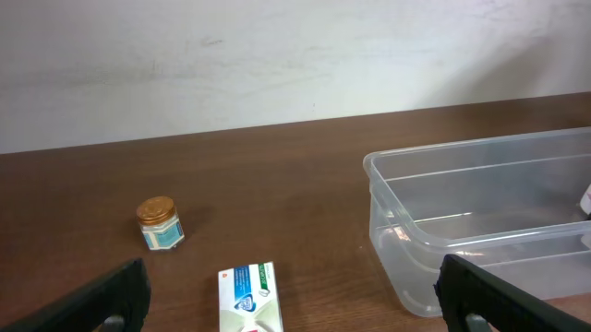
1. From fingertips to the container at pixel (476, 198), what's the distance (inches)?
Approx. 13in.
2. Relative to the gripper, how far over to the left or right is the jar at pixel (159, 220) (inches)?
Left 6in.
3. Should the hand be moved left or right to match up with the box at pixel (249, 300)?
Left.
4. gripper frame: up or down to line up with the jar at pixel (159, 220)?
Down.
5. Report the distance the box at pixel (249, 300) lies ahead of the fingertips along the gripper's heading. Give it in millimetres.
Approx. 103mm.
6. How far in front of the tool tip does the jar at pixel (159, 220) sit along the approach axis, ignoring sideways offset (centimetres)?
Approx. 19cm.
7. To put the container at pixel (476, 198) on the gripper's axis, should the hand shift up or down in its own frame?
Down.
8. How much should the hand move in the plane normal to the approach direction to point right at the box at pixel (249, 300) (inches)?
Left 2in, then down 5in.
